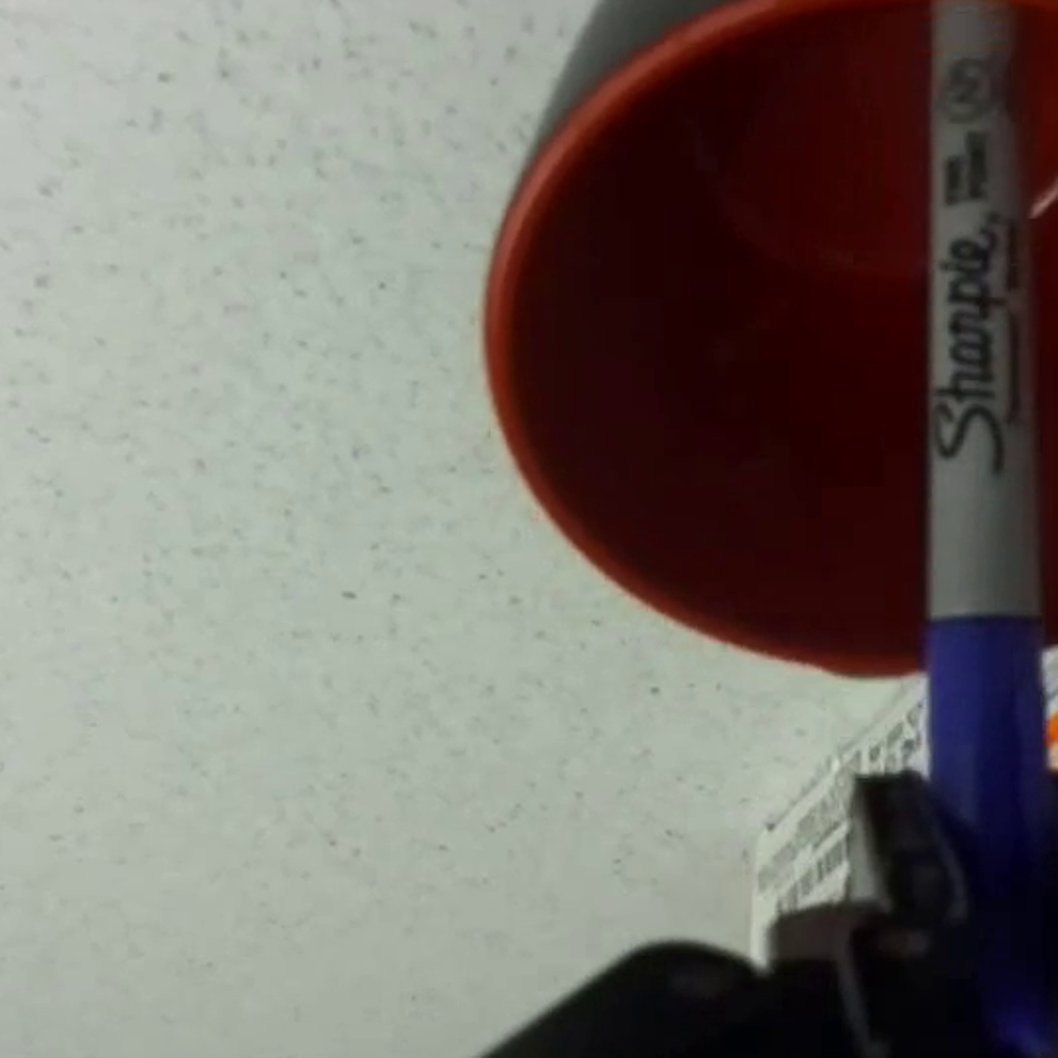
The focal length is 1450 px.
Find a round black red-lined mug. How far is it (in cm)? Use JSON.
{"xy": [708, 251], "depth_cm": 21.4}
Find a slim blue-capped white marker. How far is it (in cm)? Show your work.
Location: (980, 639)
Edges: (929, 526), (1038, 522)
Apparent size = √((1038 − 929)² + (526 − 522)²) = 109 px
Real size ≈ 1.2 cm
Distance = focal length × real size ÷ apparent size = 1450 × 1.2 ÷ 109 = 16.0 cm
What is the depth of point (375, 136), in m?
0.228
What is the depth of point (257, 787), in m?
0.358
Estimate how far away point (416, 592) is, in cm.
30.2
